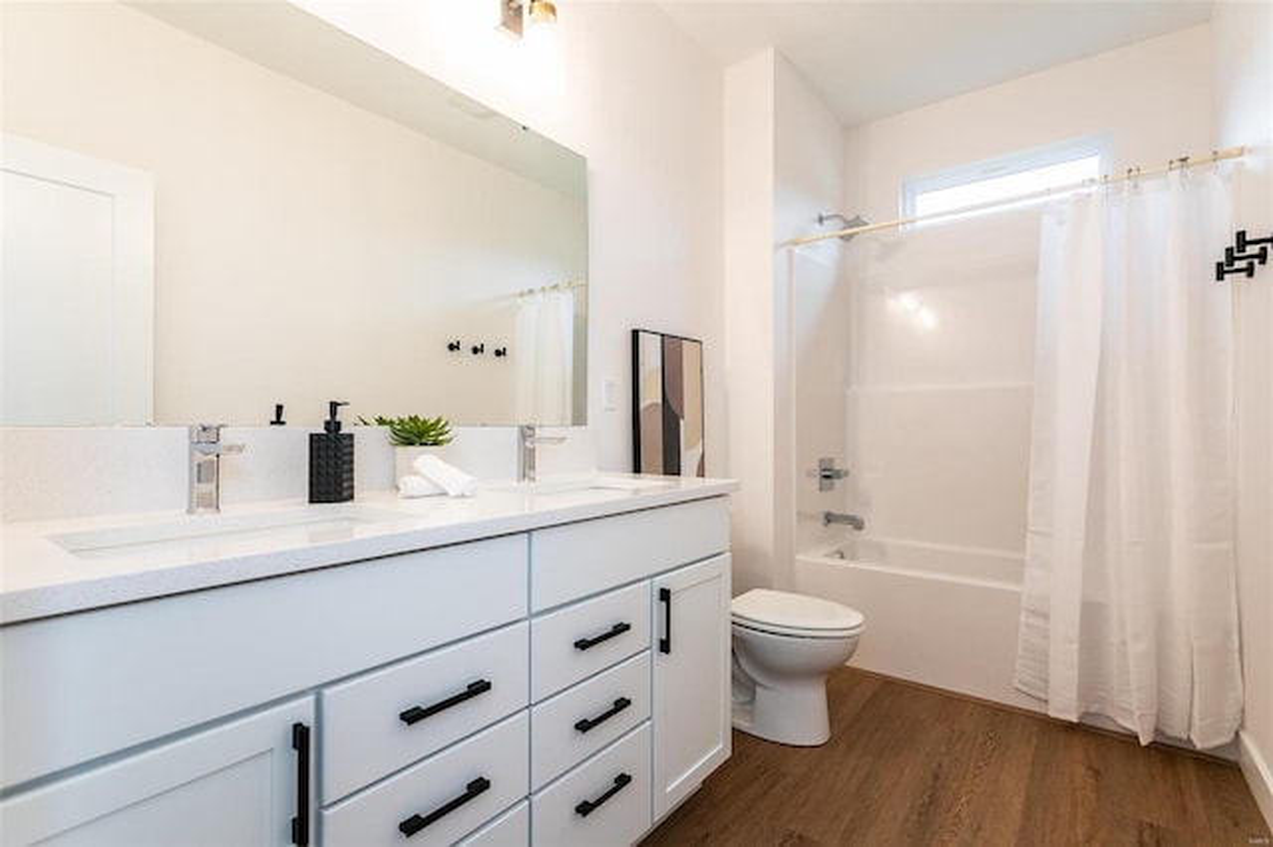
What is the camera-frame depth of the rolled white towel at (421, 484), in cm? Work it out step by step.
Opposite edges: (398, 488), (440, 488)
Real size across the line of sight ≈ 9.2 cm
Apparent size = 440 - 398 = 42 px
Focal length ≈ 610 px
Depth = focal length * real size / apparent size = 610 * 9.2 / 42 = 133.6 cm
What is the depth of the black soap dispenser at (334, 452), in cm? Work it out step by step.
Opposite edges: (331, 400), (331, 504)
Real size across the line of sight ≈ 20.8 cm
Apparent size = 504 - 400 = 104 px
Depth = focal length * real size / apparent size = 610 * 20.8 / 104 = 122.0 cm
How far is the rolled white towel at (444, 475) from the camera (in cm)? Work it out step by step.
Opposite edges: (415, 459), (472, 494)
Real size across the line of sight ≈ 14.5 cm
Apparent size = sqrt((472 - 415)^2 + (494 - 459)^2) = 67 px
Depth = focal length * real size / apparent size = 610 * 14.5 / 67 = 132.0 cm
